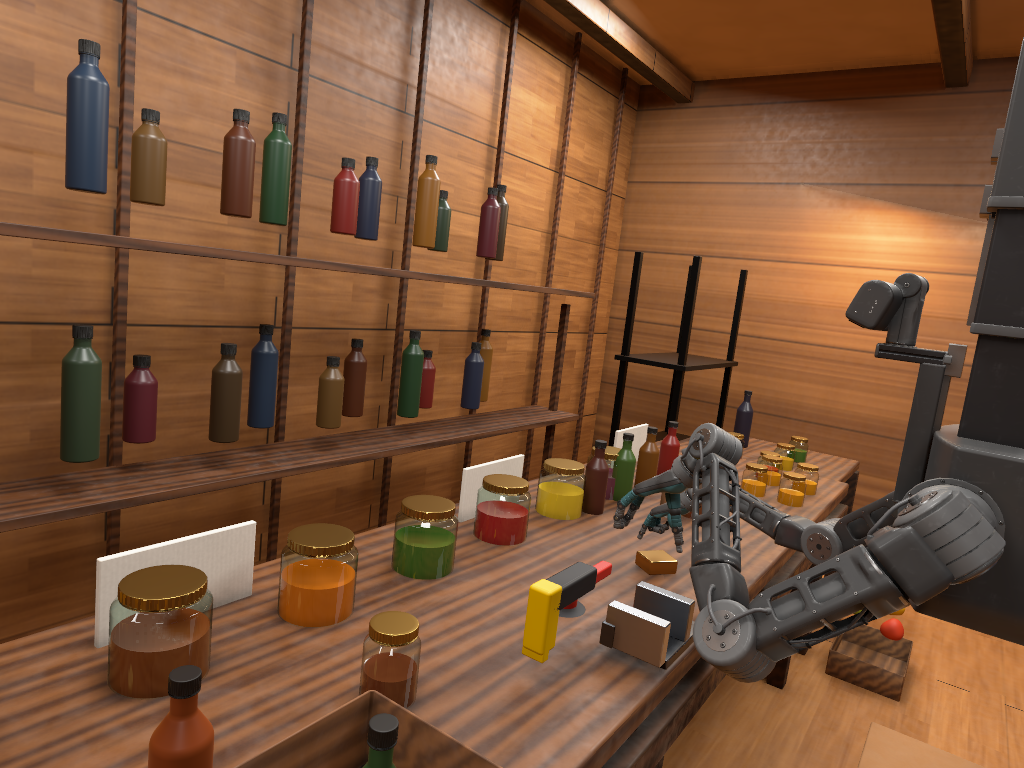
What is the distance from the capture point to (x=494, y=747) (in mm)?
1100

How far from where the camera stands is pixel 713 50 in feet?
15.002

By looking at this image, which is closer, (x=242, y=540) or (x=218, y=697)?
(x=218, y=697)

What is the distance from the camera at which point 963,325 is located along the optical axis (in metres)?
4.335

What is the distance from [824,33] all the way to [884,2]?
49.4 centimetres

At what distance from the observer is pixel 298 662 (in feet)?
4.169

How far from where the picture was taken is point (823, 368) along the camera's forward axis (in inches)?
189.79

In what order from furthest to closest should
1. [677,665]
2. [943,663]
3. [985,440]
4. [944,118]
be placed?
[944,118]
[943,663]
[677,665]
[985,440]

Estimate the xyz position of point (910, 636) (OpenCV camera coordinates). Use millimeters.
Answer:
(2085, 1321, 3551)

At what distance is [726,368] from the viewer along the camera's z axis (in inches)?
182.86

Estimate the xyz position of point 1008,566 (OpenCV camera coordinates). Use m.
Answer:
(0.689, 0.253, 0.942)

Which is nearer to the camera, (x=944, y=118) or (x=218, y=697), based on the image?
(x=218, y=697)

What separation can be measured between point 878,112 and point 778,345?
1.672 meters

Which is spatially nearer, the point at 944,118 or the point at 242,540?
the point at 242,540

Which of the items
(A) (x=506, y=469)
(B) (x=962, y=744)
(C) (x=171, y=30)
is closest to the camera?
(A) (x=506, y=469)

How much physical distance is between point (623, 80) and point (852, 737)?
445.8cm

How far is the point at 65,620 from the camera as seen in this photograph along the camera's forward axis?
2.554 metres

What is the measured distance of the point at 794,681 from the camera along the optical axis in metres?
2.981

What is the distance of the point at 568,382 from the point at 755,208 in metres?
1.903

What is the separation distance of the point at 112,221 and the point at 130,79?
0.492 metres

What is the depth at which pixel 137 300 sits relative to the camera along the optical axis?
2.564m

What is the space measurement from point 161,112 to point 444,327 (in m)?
1.890

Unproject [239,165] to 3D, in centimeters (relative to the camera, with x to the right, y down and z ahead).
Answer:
(-80.5, -64.5, 200.4)
